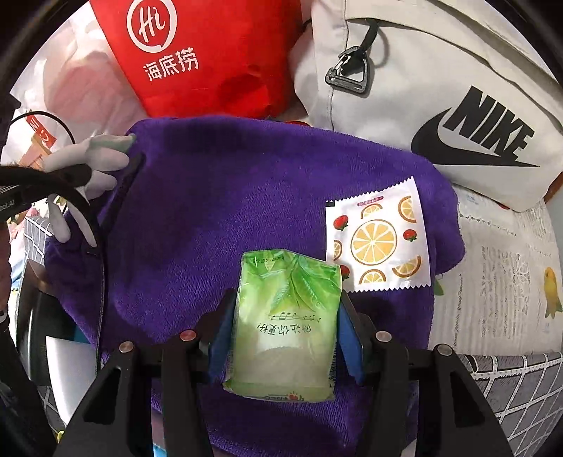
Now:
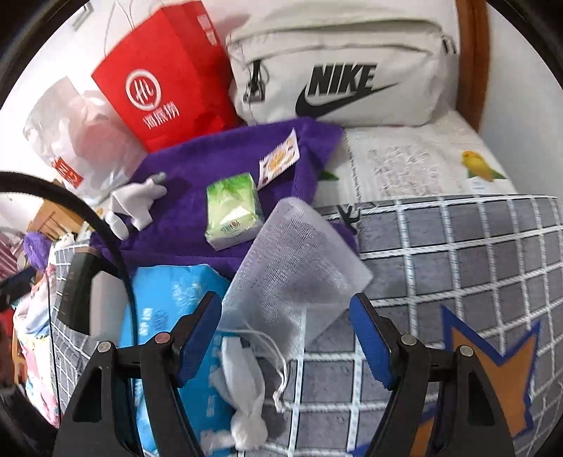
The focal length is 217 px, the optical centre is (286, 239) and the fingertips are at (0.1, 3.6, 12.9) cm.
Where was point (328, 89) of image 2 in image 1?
[473, 133]
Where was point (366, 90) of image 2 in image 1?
[510, 158]
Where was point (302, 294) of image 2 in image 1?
out of view
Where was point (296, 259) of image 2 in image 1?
out of view
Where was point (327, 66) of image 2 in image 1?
[488, 98]
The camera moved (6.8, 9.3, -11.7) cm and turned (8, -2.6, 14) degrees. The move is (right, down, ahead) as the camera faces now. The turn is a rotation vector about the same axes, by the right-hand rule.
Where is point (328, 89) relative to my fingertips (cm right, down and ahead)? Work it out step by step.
In image 1: (473, 133)
Lens distortion: too large to triangulate
Depth ≈ 22.3 cm
Right of the camera ≈ 5.3 cm
Down from the camera ≈ -18.9 cm
Offset = (right, down, depth) − fingertips = (5.3, -18.9, 22.3) − (0.1, 3.6, 12.9) = (5.2, -22.5, 9.4) cm
Would closing now pinch that exact spot? no
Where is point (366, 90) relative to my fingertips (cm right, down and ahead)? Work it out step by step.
In image 1: (510, 158)
Lens distortion: too large to triangulate
Depth ≈ 21.6 cm
Right of the camera ≈ 10.2 cm
Down from the camera ≈ -19.0 cm
Offset = (right, down, depth) − fingertips = (10.2, -19.0, 21.6) − (0.1, 3.6, 12.9) = (10.1, -22.6, 8.7) cm
Would closing now pinch that exact spot? no
